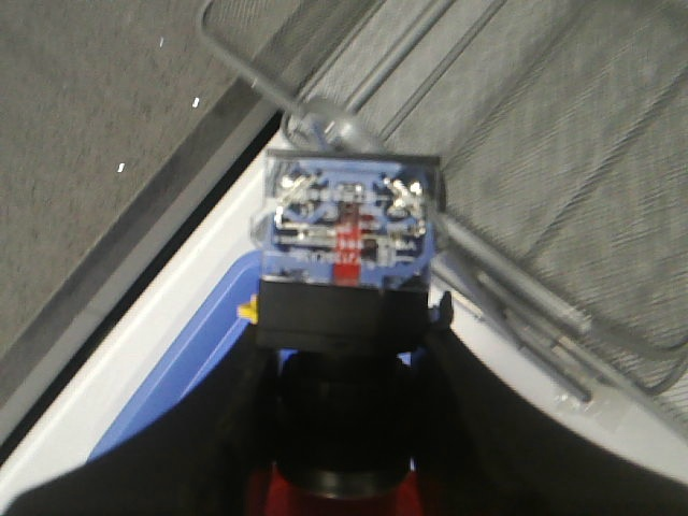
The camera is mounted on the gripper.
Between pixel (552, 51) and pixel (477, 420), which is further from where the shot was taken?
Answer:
Pixel (552, 51)
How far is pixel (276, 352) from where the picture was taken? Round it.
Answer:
Roughly 10 centimetres
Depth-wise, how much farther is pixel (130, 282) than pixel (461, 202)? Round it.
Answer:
Roughly 21 centimetres
